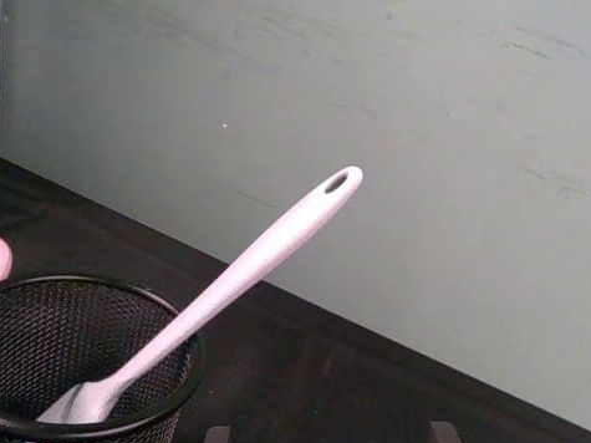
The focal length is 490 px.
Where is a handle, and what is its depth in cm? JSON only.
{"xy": [312, 212], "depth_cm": 18.1}
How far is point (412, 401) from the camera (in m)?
0.365
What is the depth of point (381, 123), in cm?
66.5
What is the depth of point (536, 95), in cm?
59.6
